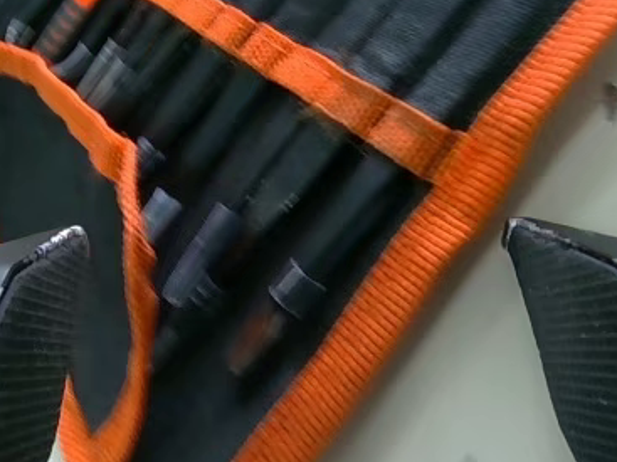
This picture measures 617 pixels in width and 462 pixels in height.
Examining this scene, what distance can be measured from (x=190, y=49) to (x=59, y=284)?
0.08m

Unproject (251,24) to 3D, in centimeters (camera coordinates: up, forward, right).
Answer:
(4.2, 13.3, -1.2)

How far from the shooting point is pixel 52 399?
8.2cm

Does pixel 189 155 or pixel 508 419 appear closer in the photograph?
pixel 508 419

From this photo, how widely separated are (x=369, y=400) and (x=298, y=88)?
55mm

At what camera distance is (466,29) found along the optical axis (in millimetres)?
105

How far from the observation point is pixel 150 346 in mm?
122

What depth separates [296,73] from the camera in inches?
4.74

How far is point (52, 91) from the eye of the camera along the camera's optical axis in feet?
0.55

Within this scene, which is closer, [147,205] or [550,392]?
[550,392]

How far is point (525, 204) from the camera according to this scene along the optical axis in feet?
0.34

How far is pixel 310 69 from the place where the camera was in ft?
0.39

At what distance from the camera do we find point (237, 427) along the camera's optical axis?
0.354ft

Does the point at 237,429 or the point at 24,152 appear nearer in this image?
the point at 237,429

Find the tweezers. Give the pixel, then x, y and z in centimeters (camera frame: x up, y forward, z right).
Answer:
[202, 256], at (-0.5, 11.9, -1.9)

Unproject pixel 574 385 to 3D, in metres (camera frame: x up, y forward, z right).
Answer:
(-0.019, 0.087, 0.033)

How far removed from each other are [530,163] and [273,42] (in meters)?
0.05
